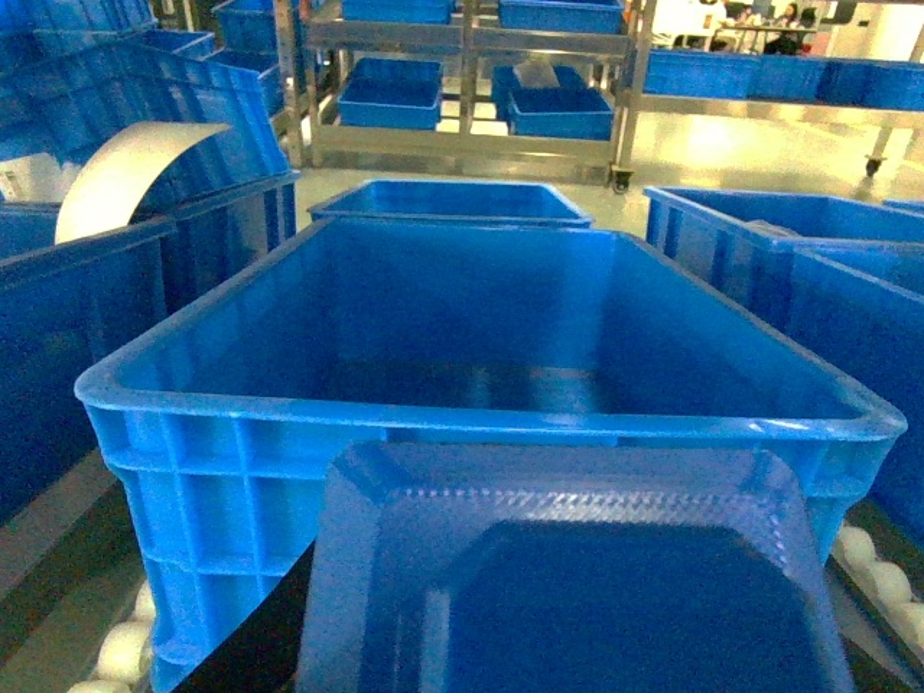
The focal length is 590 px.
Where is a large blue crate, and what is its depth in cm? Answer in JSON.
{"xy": [598, 350], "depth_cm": 62.9}
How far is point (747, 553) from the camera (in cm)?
6.7
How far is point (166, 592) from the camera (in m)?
0.25
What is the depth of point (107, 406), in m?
0.20
